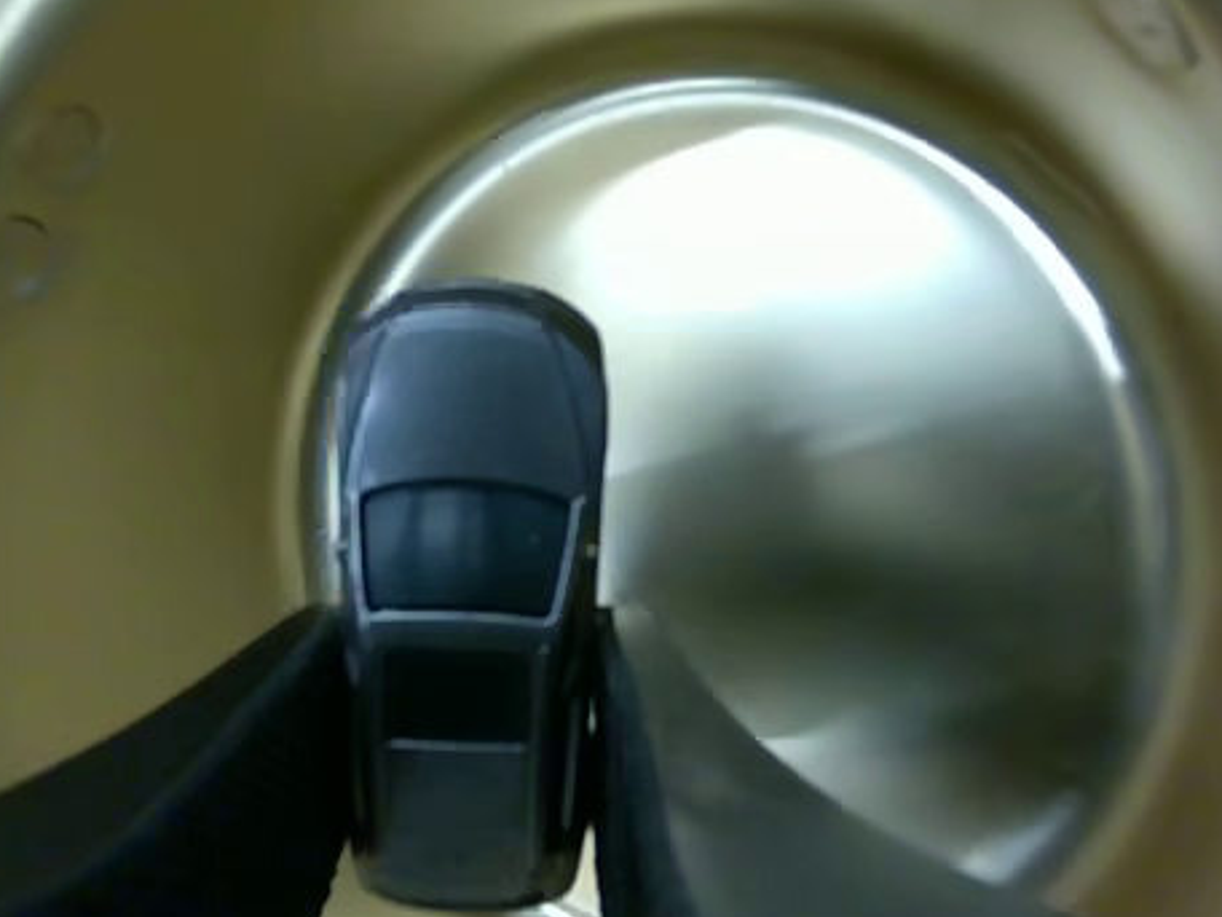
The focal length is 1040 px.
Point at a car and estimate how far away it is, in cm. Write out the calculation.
Position in the image: (464, 599)
Opposite edges: (344, 593), (596, 593)
Size in the image = 596 - 344 = 252 px
True size ≈ 2.4 cm
Distance = focal length × true size / size in the image = 1040 × 2.4 / 252 = 9.9 cm
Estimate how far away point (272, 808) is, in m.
0.089
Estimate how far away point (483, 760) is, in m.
0.103
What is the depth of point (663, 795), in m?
0.073
